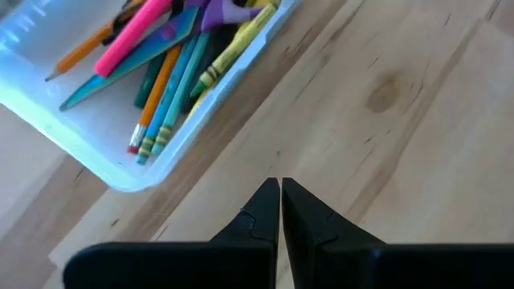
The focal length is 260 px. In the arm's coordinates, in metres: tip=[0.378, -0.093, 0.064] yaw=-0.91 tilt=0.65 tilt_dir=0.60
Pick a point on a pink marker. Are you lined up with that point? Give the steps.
Pink marker: at (116, 53)
Where the gripper would land if lowered vertically: (271, 204)
Error right in the picture ~ -0.102 m
Error up in the picture ~ 0.096 m
Picture right, in the arm's axes = (cos(yaw), sin(yaw)) = (cos(-0.91), sin(-0.91)) = (0.614, -0.790)
Picture up, in the arm's axes = (-sin(yaw), cos(yaw)) = (0.790, 0.614)
Move = error right * picture right + error up * picture up = -0.102 * (0.614, -0.790) + 0.096 * (0.790, 0.614) = (0.013, 0.140) m
New position = tip + move = (0.378, -0.093) + (0.013, 0.140) = (0.391, 0.047) m
Length of the move = sqrt(0.013**2 + 0.140**2) = 0.141 m
Lined up (within 0.02 m)? 0.141 >= 0.02, so no
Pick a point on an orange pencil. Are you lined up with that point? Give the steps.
Orange pencil: at (172, 55)
Where the gripper would land if lowered vertically: (271, 204)
Error right in the picture ~ -0.068 m
Error up in the picture ~ 0.100 m
Picture right, in the arm's axes = (cos(yaw), sin(yaw)) = (cos(-0.91), sin(-0.91)) = (0.614, -0.790)
Picture up, in the arm's axes = (-sin(yaw), cos(yaw)) = (0.790, 0.614)
Move = error right * picture right + error up * picture up = -0.068 * (0.614, -0.790) + 0.100 * (0.790, 0.614) = (0.037, 0.115) m
New position = tip + move = (0.378, -0.093) + (0.037, 0.115) = (0.415, 0.022) m
Length of the move = sqrt(0.037**2 + 0.115**2) = 0.121 m
Lined up (within 0.02 m)? 0.121 >= 0.02, so no
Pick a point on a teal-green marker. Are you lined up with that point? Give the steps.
Teal-green marker: at (182, 91)
Where the gripper would land if lowered vertically: (271, 204)
Error right in the picture ~ -0.059 m
Error up in the picture ~ 0.074 m
Picture right, in the arm's axes = (cos(yaw), sin(yaw)) = (cos(-0.91), sin(-0.91)) = (0.614, -0.790)
Picture up, in the arm's axes = (-sin(yaw), cos(yaw)) = (0.790, 0.614)
Move = error right * picture right + error up * picture up = -0.059 * (0.614, -0.790) + 0.074 * (0.790, 0.614) = (0.022, 0.092) m
New position = tip + move = (0.378, -0.093) + (0.022, 0.092) = (0.400, -0.001) m
Length of the move = sqrt(0.022**2 + 0.092**2) = 0.095 m
Lined up (within 0.02 m)? 0.095 >= 0.02, so no
